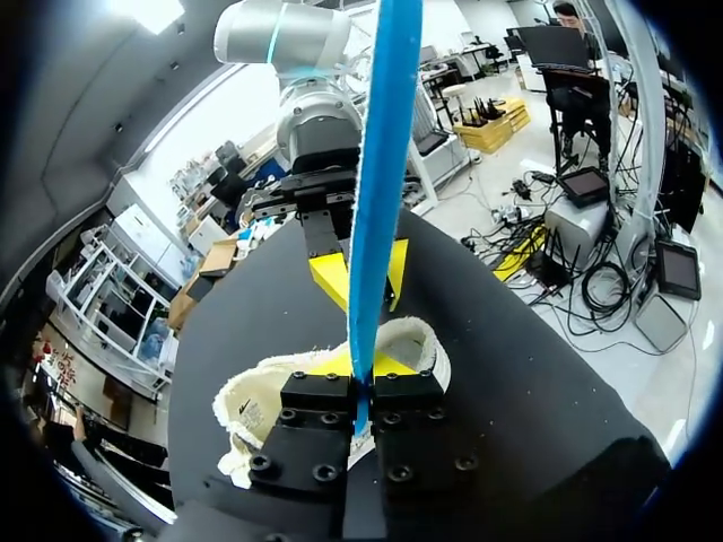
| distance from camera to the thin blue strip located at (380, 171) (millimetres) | 49 |
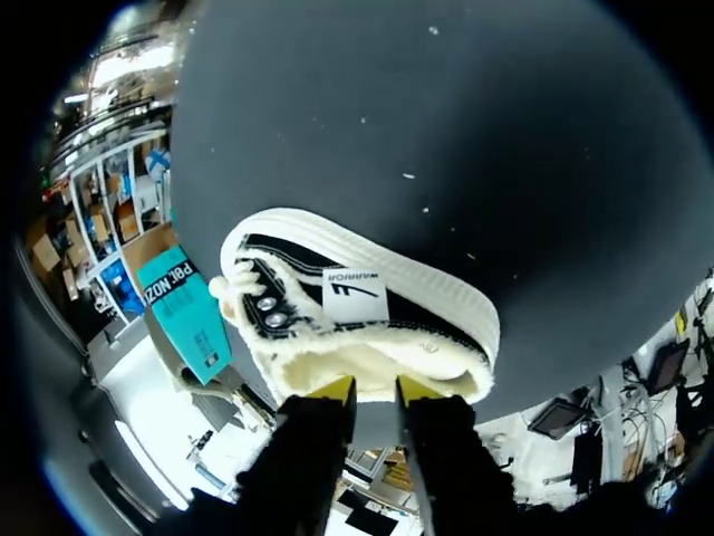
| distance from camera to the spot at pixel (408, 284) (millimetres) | 136 |
